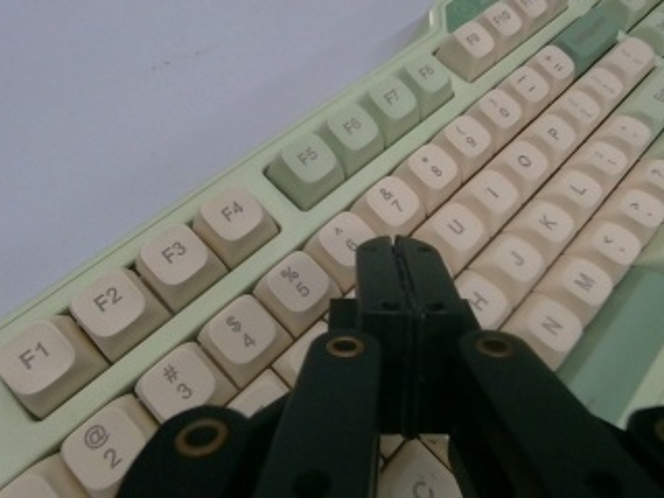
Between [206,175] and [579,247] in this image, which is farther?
[206,175]

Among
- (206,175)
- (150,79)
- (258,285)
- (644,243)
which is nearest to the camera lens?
(258,285)

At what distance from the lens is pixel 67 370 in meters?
0.10

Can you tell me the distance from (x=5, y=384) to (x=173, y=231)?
0.174 feet

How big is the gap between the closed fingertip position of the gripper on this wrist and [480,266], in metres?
0.04

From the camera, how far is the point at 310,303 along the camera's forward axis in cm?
11.7

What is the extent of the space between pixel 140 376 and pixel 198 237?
3.8 cm

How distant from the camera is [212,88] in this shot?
0.20 meters

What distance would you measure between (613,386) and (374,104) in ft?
0.35

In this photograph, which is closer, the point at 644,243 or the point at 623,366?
the point at 623,366

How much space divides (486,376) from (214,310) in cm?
7.8

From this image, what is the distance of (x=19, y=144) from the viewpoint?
7.08 inches

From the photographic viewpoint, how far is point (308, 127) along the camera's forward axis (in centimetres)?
14.8

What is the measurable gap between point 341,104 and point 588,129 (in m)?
0.09

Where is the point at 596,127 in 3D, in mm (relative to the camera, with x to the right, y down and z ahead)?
(101, -46, 168)

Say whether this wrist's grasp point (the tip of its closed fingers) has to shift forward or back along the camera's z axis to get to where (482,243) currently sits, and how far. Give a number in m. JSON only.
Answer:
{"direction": "forward", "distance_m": 0.024}

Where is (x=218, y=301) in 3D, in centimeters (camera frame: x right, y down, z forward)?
(-3.0, 1.4, 12.1)

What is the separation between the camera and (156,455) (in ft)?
0.18

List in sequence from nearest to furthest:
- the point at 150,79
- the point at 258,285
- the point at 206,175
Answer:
the point at 258,285
the point at 206,175
the point at 150,79

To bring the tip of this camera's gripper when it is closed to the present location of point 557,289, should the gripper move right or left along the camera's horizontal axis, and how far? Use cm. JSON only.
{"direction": "right", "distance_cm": 5.3}

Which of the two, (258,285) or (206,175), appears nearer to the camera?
(258,285)

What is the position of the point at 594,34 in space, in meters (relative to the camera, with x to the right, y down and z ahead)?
(0.107, -0.088, 0.179)

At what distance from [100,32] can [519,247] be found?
0.21m

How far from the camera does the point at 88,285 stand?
0.11 meters

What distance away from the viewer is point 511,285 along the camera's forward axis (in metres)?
0.13

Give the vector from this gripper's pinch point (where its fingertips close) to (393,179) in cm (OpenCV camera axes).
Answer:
(0.6, -2.9, 2.3)

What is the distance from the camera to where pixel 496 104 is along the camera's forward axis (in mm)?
156
